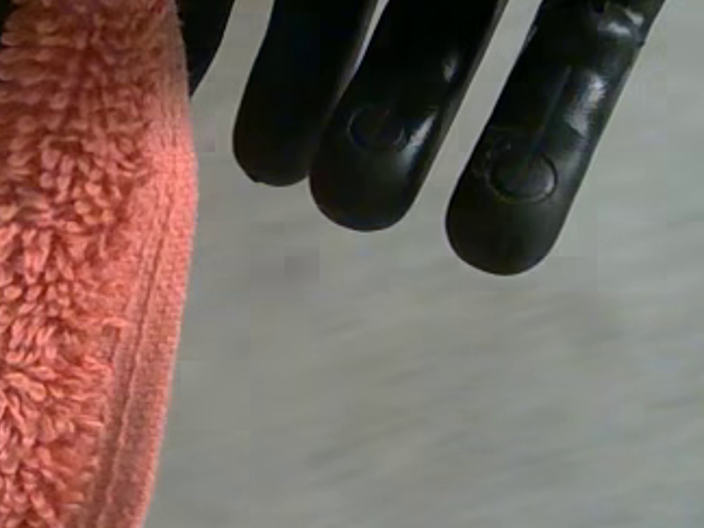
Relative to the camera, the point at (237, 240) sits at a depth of 56 cm.
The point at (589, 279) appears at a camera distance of 58 cm.
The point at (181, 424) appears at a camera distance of 54 cm.
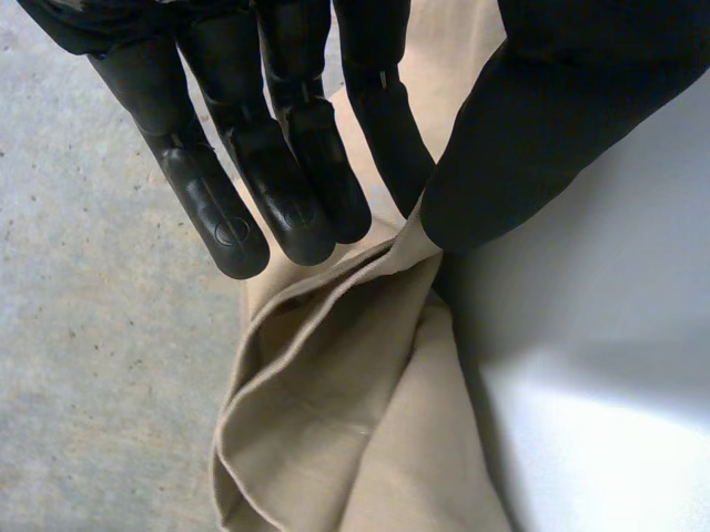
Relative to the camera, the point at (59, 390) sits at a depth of 38 cm.
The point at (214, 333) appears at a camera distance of 41 cm.
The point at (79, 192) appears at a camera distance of 41 cm.
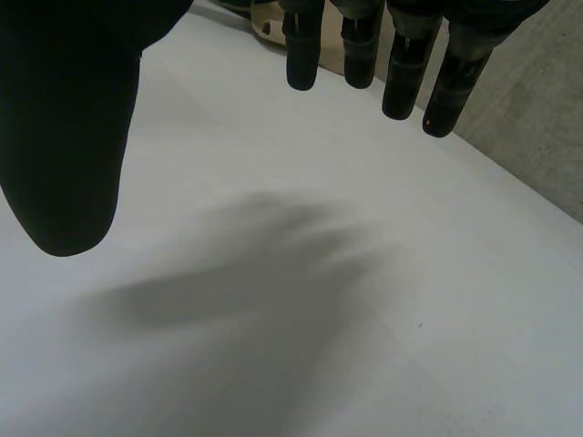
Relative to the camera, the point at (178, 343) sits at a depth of 14 cm.
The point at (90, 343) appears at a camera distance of 12 cm.
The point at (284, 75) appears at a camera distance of 45 cm.
